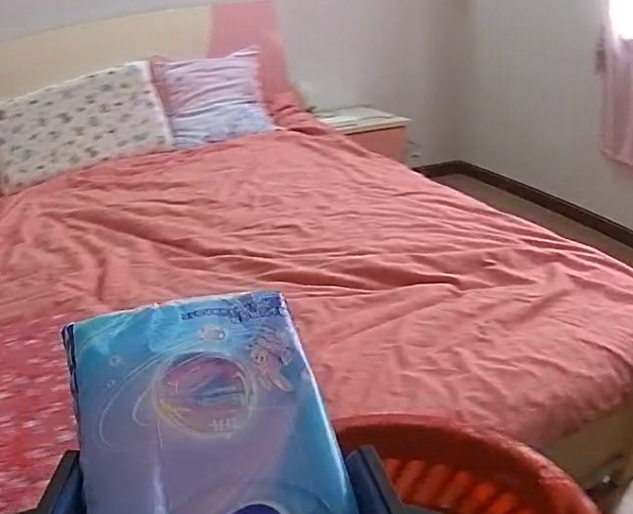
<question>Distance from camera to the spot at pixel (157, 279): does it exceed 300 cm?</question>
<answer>No.</answer>
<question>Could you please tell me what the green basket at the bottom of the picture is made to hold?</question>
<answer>The basket at the bottom is red, not green, and its purpose isn't shown.</answer>
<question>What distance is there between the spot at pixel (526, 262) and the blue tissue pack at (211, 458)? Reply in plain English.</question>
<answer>114.2 cm or so.</answer>
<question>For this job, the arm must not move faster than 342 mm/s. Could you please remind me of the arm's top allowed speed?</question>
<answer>342 mm/s</answer>
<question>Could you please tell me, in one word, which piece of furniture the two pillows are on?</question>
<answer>Bed</answer>
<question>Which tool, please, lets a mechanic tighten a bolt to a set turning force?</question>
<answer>A torque wrench</answer>
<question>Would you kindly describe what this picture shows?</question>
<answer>A gripper holds a shiny blue plastic pack above a red basket, in a bedroom with a large bed covered in pinkish-red bedding and two pillows.</answer>
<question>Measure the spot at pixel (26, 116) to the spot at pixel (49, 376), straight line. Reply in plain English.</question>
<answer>That's roughly 175.5 cm.</answer>
